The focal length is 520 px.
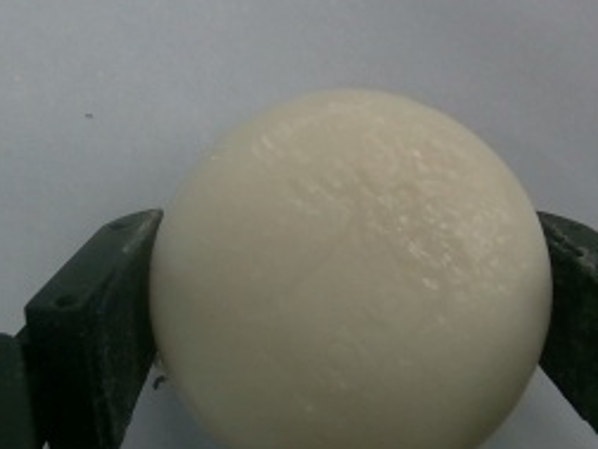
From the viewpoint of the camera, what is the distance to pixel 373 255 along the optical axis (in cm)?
7.3

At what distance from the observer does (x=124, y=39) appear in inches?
4.38

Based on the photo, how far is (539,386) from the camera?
0.111 m

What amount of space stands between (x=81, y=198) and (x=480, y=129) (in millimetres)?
87

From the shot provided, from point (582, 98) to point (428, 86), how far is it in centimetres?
3.5

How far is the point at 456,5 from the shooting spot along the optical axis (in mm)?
113

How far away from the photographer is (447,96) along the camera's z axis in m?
0.112

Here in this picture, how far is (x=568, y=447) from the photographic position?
111 millimetres

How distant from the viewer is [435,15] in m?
0.113

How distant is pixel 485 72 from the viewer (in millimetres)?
113

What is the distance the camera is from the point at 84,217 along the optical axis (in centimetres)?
11.0

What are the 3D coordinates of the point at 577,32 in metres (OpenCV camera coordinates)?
(0.062, -0.043, 0.114)

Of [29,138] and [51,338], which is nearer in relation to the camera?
[51,338]

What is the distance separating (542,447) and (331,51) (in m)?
0.097

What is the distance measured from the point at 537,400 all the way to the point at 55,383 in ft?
0.313

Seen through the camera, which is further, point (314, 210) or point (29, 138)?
point (29, 138)

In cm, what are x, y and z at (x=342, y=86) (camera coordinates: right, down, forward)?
(1.0, -3.0, 11.2)

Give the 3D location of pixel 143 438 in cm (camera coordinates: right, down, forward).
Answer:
(-3.3, 4.5, 10.9)

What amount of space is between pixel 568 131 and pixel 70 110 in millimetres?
109
